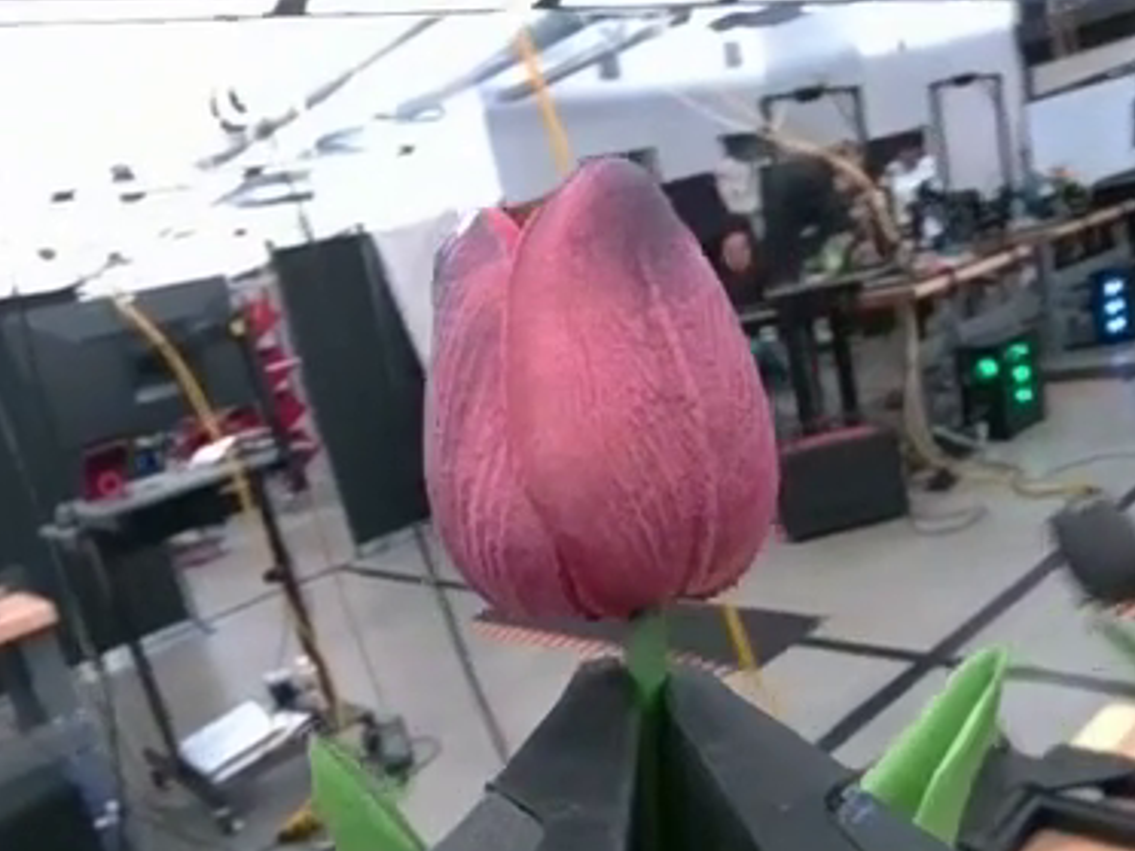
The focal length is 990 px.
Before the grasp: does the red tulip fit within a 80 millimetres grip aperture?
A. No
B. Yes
B. Yes
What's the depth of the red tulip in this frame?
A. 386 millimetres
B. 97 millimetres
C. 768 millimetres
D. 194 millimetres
B. 97 millimetres
